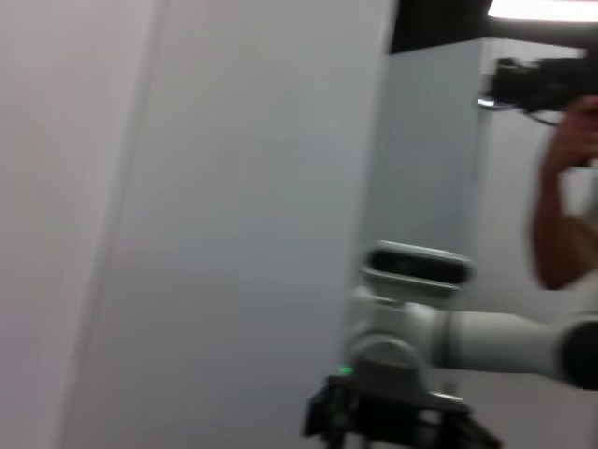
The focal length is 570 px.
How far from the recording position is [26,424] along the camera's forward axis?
27.22 inches

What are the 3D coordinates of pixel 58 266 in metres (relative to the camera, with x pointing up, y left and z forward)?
(-0.049, 0.292, 0.715)

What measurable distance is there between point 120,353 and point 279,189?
1.070ft

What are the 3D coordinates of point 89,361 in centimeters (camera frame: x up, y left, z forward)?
(-18.9, 28.6, 80.5)

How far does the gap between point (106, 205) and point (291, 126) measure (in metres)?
0.296

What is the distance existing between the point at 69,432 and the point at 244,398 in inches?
9.57

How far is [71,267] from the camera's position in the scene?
74.3 centimetres

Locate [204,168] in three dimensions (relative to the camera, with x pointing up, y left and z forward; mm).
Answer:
(89, 135, 867)

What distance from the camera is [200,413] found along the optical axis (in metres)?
0.783

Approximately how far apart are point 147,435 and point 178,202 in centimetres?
33.0

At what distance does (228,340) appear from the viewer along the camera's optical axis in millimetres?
804

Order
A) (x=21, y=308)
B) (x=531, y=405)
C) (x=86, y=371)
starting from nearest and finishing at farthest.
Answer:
1. (x=21, y=308)
2. (x=86, y=371)
3. (x=531, y=405)

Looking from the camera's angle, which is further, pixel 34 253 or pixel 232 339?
pixel 232 339

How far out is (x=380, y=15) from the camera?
0.896 metres

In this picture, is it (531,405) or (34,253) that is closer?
(34,253)

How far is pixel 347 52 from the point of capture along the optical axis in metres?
0.888

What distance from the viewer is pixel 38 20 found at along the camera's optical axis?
0.625 m

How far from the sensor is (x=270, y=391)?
0.787 m

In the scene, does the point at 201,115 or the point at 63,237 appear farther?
the point at 201,115

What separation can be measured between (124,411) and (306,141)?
0.464 metres

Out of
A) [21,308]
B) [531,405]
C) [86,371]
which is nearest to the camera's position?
[21,308]

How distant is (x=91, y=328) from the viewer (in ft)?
2.700

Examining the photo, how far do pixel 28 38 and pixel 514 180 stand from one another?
2.685ft
